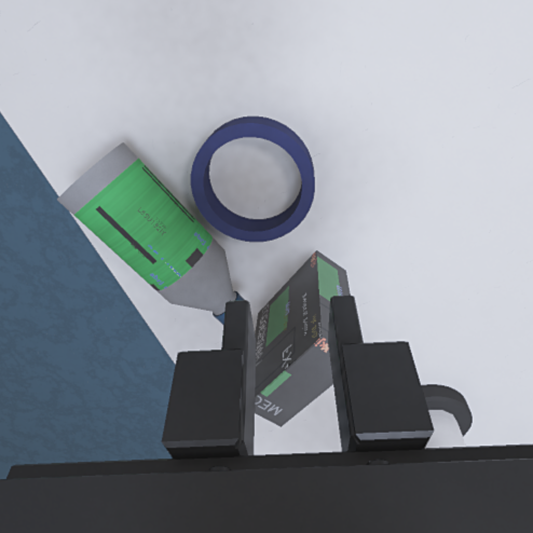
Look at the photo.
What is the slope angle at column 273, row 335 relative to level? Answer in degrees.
90
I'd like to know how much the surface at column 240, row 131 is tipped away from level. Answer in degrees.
1
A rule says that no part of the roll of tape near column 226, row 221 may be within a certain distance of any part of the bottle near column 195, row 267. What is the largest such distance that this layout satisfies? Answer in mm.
7
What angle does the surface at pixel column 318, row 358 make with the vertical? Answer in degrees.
90
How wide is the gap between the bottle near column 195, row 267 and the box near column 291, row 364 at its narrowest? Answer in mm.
24
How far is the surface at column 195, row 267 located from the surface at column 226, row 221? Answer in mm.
45
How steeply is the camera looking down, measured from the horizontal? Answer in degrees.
58
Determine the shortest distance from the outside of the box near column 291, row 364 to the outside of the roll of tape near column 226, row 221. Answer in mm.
37
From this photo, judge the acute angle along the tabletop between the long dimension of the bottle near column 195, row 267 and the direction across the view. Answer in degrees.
52
